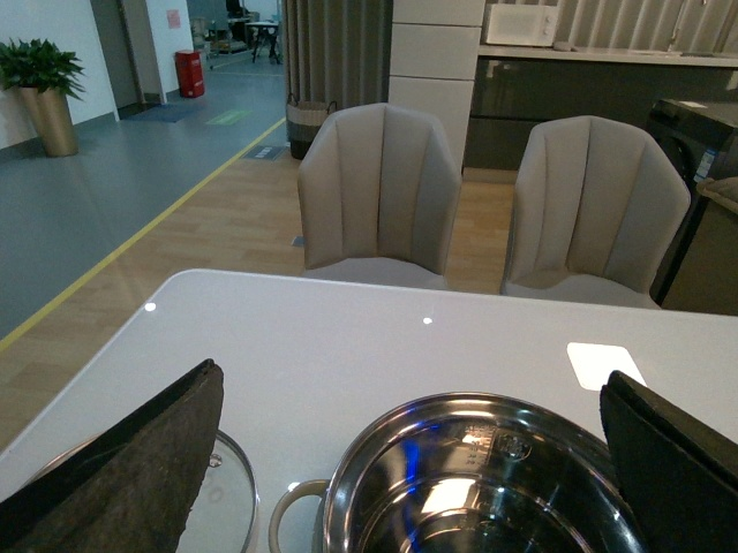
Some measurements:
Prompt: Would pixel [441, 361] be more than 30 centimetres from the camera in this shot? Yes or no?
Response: Yes

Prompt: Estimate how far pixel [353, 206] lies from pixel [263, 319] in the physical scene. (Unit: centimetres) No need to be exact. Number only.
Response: 80

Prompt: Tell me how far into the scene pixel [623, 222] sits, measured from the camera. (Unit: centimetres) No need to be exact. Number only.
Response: 138

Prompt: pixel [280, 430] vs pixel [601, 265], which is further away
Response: pixel [601, 265]

